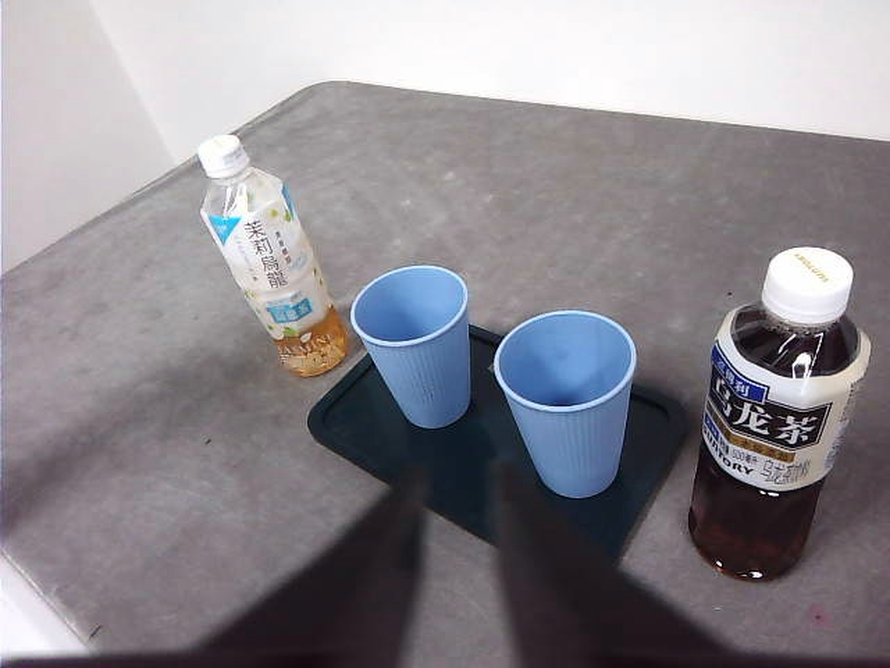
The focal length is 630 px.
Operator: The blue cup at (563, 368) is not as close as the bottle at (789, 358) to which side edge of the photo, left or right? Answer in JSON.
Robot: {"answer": "right"}
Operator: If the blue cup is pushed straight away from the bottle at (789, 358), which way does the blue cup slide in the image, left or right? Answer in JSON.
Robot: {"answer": "left"}
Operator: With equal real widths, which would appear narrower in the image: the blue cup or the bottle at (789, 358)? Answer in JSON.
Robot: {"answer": "the blue cup"}
